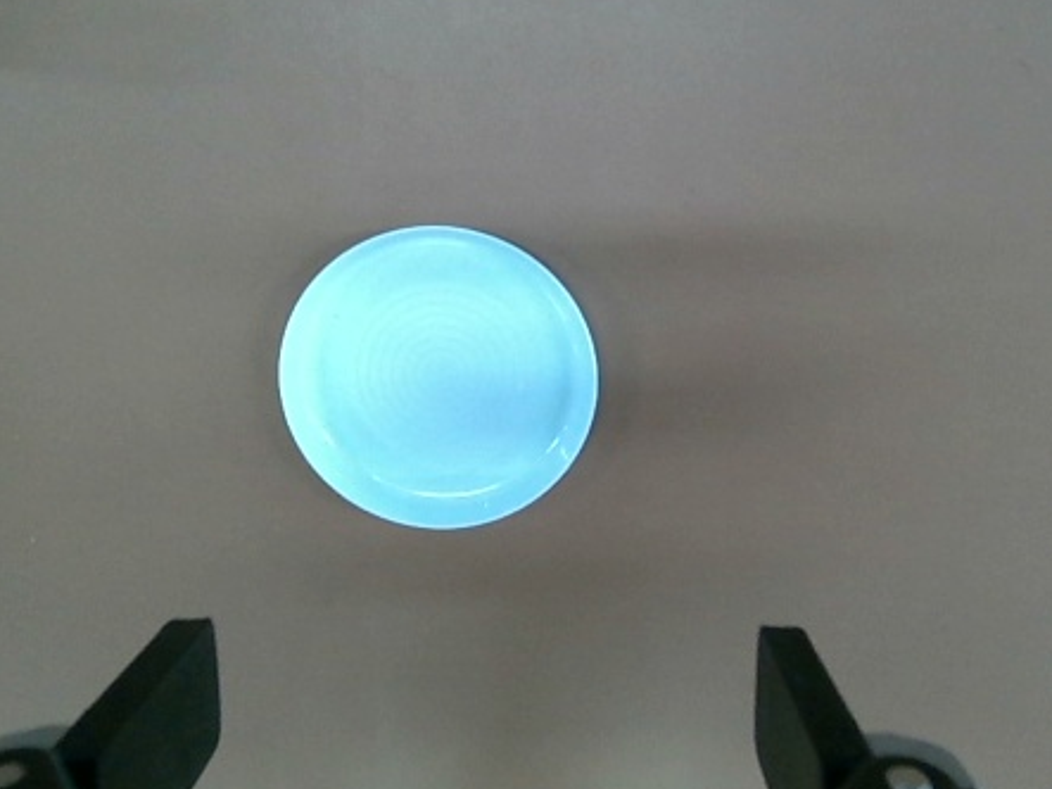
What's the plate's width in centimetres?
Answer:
18.6
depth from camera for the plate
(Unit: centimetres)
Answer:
54.6
